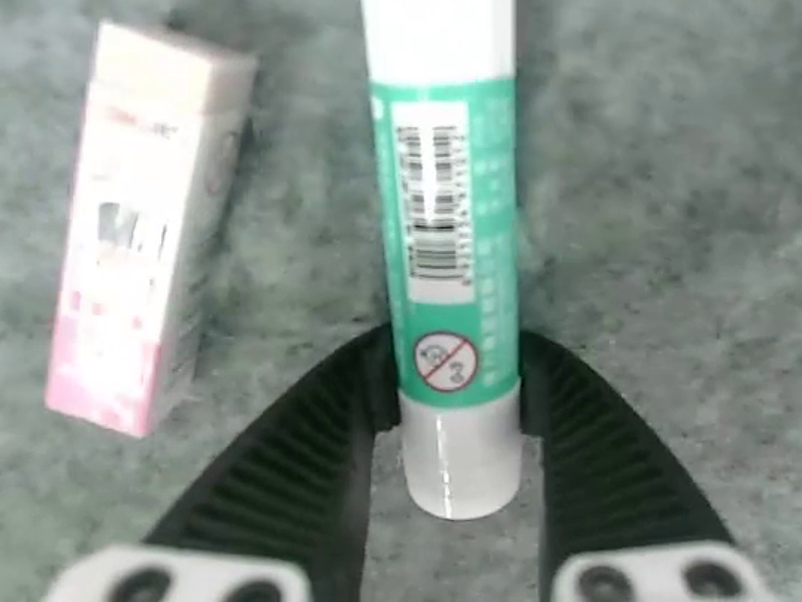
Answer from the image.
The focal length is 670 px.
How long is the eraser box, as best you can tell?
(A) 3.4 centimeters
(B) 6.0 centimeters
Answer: B
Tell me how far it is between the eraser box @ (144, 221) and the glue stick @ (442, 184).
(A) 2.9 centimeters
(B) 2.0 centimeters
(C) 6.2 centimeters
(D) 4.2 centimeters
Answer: D
